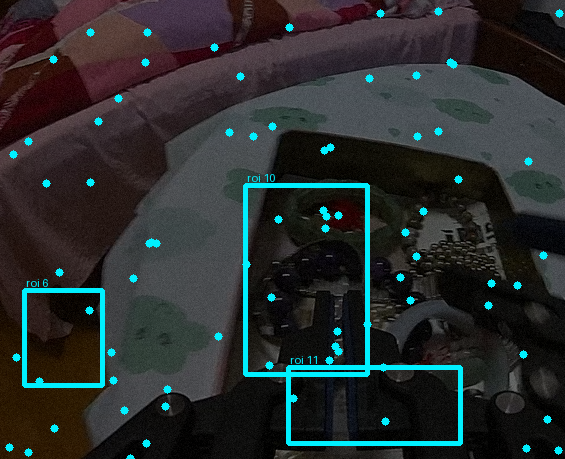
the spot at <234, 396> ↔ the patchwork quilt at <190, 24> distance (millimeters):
810
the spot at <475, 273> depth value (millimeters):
121
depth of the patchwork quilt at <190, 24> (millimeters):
687
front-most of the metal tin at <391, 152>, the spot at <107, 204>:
metal tin at <391, 152>
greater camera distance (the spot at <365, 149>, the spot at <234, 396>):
spot at <365, 149>
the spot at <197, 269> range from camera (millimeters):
194
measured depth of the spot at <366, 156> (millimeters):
220
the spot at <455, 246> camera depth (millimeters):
204
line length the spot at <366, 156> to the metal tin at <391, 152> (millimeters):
16
